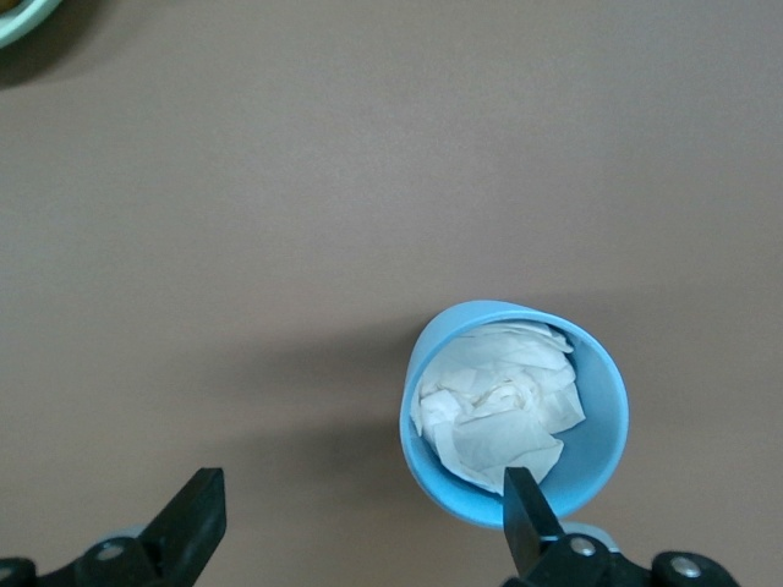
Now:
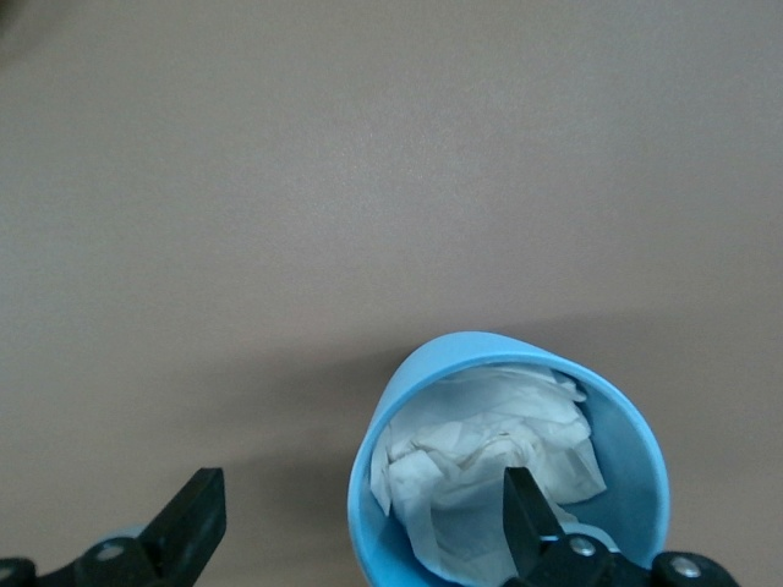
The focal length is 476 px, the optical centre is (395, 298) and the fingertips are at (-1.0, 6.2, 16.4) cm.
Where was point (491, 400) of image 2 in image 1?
[500, 351]
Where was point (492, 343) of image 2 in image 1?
[502, 306]
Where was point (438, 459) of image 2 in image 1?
[457, 397]
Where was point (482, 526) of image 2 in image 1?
[490, 449]
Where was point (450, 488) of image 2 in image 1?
[466, 420]
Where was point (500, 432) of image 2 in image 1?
[505, 379]
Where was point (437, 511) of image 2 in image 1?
[456, 436]
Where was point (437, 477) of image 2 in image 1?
[457, 411]
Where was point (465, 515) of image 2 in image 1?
[477, 440]
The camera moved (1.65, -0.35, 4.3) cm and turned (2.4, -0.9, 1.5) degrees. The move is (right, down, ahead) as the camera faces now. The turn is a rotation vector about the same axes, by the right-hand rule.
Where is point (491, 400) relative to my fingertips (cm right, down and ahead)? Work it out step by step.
Match in image 1: (500, 351)
Lens distortion: small
Corrected for the turn = (500, 351) rotated by (-2.4, 0.9, -1.5) degrees = (510, 369)
Shift in y = 369 - 400 = -31 px
Pixels from centre = 369 - 298 = 71 px
Depth = (focal length * move down - pixels from centre * move ahead) / shift = (476 * (-0.35) - 71 * 4.3) / (-31) = (-166.6 - 305.3) / (-31) = -471.9 / (-31) = 15.2 cm
Right of the camera = (x - centre x) * depth / focal length = (491 - 395) * 15.2 / 476 = 3.1 cm
Down from the camera = (y - centre y) * depth / focal length = (400 - 298) * 15.2 / 476 = 3.3 cm
From the fingertips = (right, down, depth) - fingertips = (3.1, 3.3, 15.2) - (-1.0, 6.2, 16.4) = (4.1, -2.9, -1.2) cm
If I closed now, would that point be between the fingertips? no
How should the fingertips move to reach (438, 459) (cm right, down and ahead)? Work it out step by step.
Match in image 1: (457, 397)
Lens distortion: small
Corrected for the turn = (457, 397) rotated by (-2.4, 0.9, -1.5) degrees = (468, 416)
Shift in y = 416 - 459 = -43 px
Pixels from centre = 416 - 298 = 118 px
Depth = (focal length * move down - pixels from centre * move ahead) / shift = (476 * (-0.35) - 118 * 4.3) / (-43) = (-166.6 - 507.4) / (-43) = -674 / (-43) = 15.7 cm
Right of the camera = (x - centre x) * depth / focal length = (438 - 395) * 15.7 / 476 = 1.4 cm
Down from the camera = (y - centre y) * depth / focal length = (459 - 298) * 15.7 / 476 = 5.3 cm
From the fingertips = (right, down, depth) - fingertips = (1.4, 5.3, 15.7) - (-1.0, 6.2, 16.4) = (2.4, -0.9, -0.7) cm
If I closed now, would that point be between the fingertips? maybe
